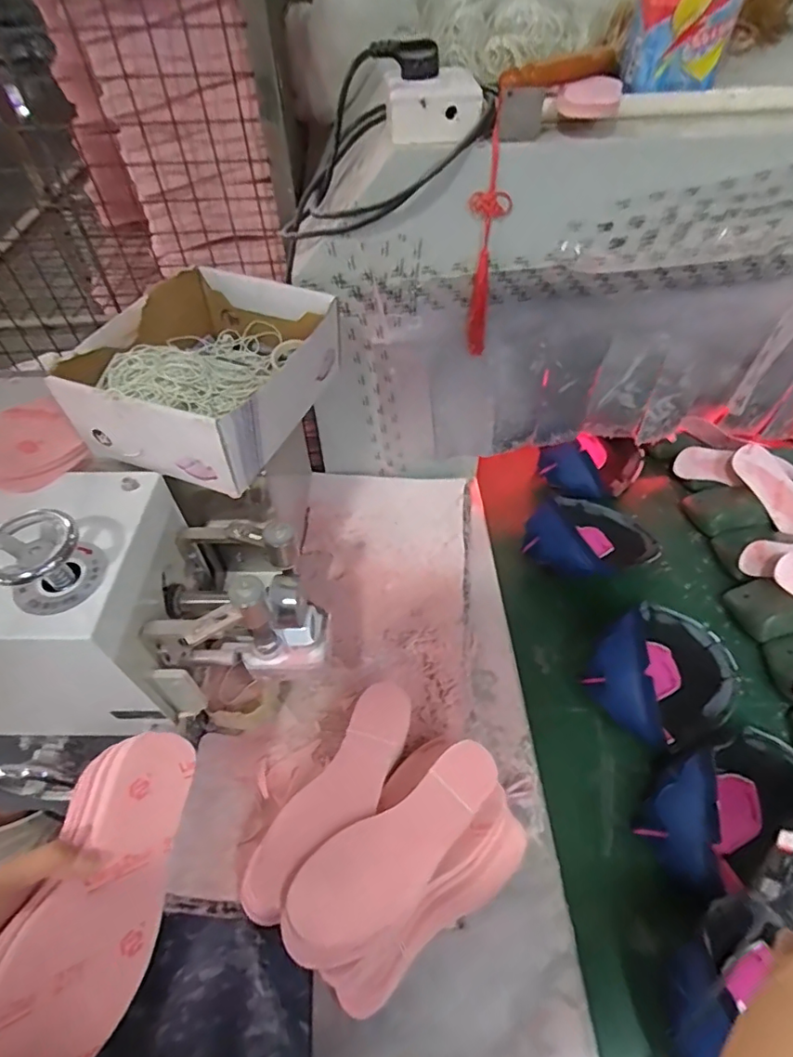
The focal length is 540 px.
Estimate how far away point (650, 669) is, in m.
0.589
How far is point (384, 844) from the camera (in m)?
0.450
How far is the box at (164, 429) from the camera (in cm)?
53.4
